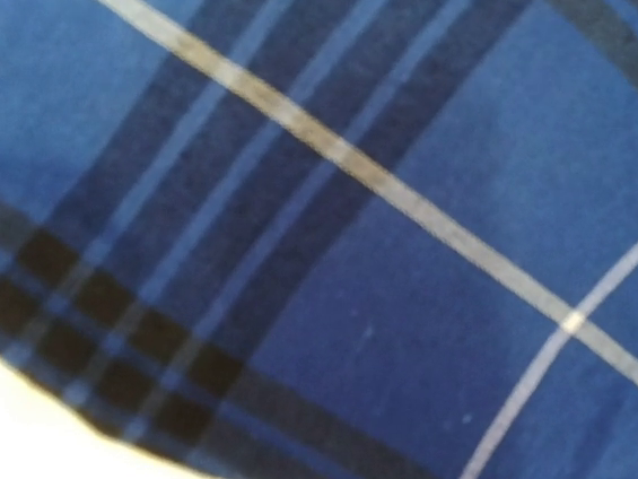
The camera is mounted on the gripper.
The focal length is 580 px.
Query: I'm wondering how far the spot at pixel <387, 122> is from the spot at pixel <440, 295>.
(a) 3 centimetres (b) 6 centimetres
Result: (a)
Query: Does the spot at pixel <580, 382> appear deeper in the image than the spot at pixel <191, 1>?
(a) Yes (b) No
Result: (a)
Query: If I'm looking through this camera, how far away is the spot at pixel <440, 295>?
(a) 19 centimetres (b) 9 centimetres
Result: (b)
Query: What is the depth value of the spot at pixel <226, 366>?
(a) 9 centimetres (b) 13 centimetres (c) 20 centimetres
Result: (a)
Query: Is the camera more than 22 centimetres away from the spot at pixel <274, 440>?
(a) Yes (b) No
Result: (b)
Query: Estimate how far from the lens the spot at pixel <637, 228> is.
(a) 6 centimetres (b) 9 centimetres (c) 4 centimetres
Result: (b)
